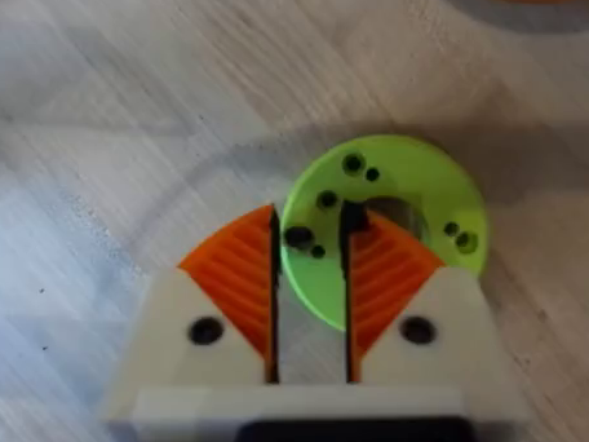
1. What's the distance to the spot at [72, 229] from the camera position? Roughly is fine. Tell me briefly.
About 23 cm.
2. What's the z-distance of the spot at [12, 40] from the camera? Roughly is fine. Tell me briefly.
About 22 cm from the camera.
3. the spot at [186, 233] further than 10 cm from cam
Return a boolean.
True
4. What distance separates the spot at [72, 229] from the spot at [12, 40]? Roughly is fine. Tell me briefly.
Just about 9 cm.
